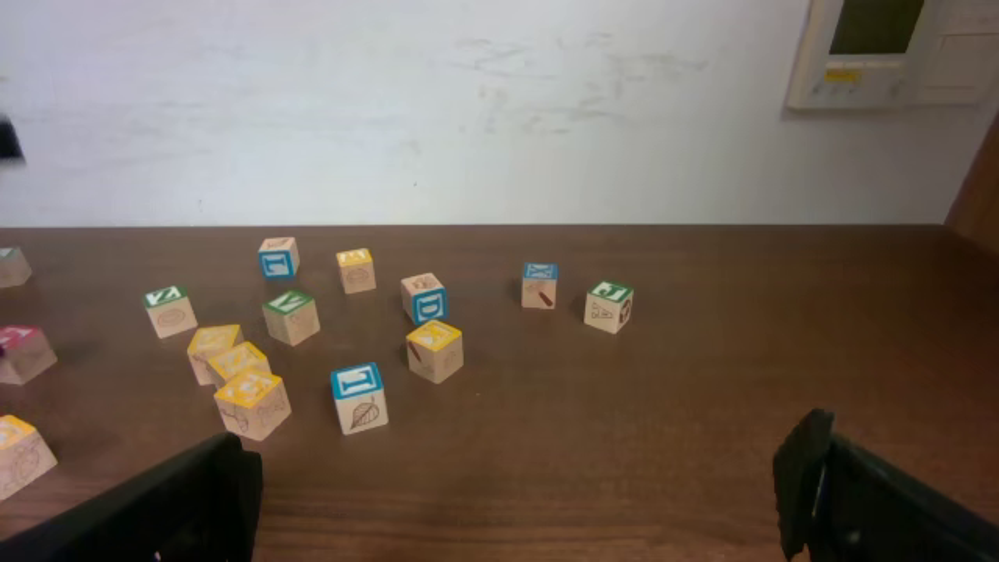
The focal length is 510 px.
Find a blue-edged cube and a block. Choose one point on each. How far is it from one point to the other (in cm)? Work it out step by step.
Blue-edged cube: at (278, 248), depth ≈ 49.6 cm
Block: at (359, 391), depth ≈ 32.2 cm
Offset across the image ≈ 16.2 cm
Depth offset = 49.6 − 32.2 = 17.4 cm
Total distance = √(offset across the image² + depth offset²) = √(16.2² + 17.4²) = 23.8 cm
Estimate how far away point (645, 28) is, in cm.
52.0
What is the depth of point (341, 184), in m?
0.604
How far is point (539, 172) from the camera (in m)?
0.599
